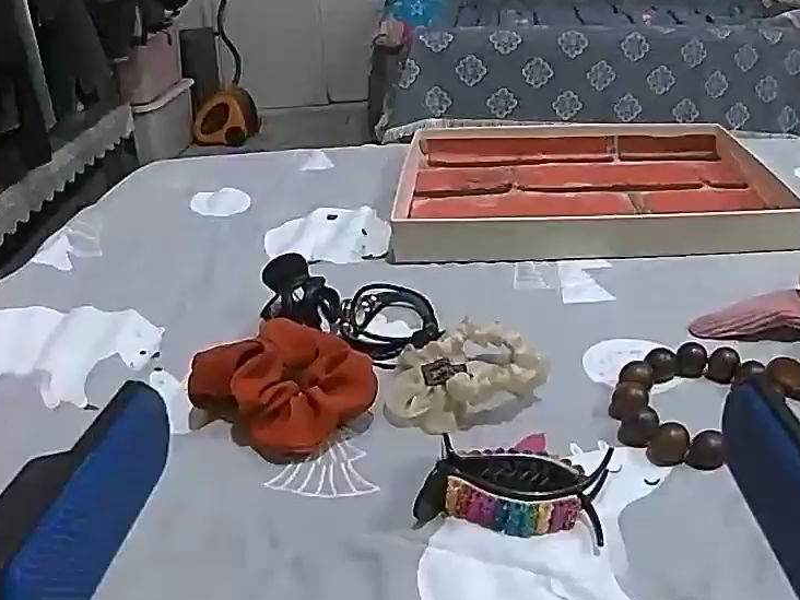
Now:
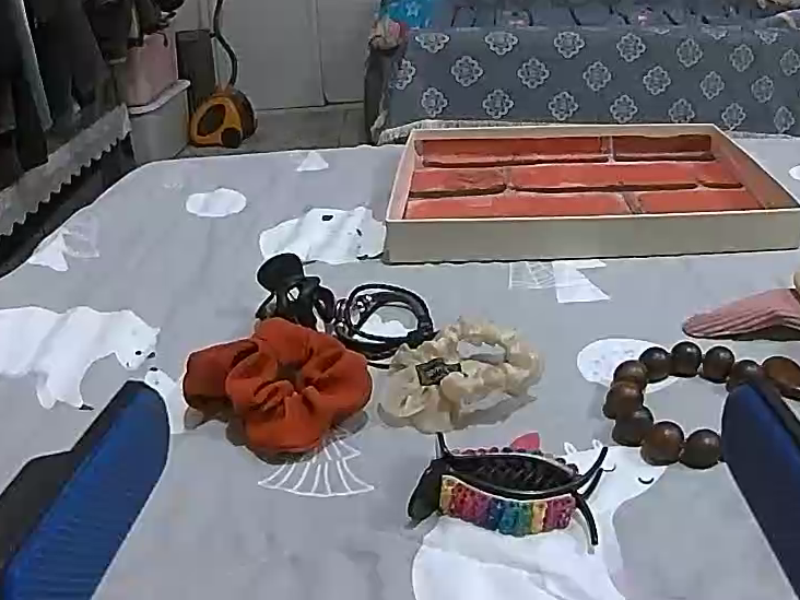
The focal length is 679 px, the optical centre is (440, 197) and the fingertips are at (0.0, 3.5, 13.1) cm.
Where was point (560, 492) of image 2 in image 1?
[565, 493]
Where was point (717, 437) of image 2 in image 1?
[721, 438]
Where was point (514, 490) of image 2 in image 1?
[519, 491]
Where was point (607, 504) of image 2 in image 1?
[612, 505]
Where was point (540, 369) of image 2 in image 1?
[545, 370]
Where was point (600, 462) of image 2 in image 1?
[606, 463]
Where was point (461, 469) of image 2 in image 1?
[467, 470]
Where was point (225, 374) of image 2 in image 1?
[230, 374]
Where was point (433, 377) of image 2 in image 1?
[438, 378]
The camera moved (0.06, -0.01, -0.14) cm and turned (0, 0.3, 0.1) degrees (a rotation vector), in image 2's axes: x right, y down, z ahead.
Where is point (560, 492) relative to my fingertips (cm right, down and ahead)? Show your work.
In image 1: (565, 493)
Lens distortion: too large to triangulate
Depth by eye: about 26.7 cm
Right of the camera: about 5.1 cm
Down from the camera: about 12.6 cm
From the fingertips = (right, down, depth) - fingertips = (5.1, 12.6, 26.7) - (0.0, 3.5, 13.1) = (5.1, 9.1, 13.6) cm
Would the fingertips close on that exact spot? no
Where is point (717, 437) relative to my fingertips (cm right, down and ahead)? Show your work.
In image 1: (721, 438)
Lens distortion: too large to triangulate
Depth by eye: about 29.3 cm
Right of the camera: about 13.4 cm
Down from the camera: about 11.6 cm
From the fingertips = (right, down, depth) - fingertips = (13.4, 11.6, 29.3) - (0.0, 3.5, 13.1) = (13.4, 8.1, 16.2) cm
Would the fingertips close on that exact spot? no
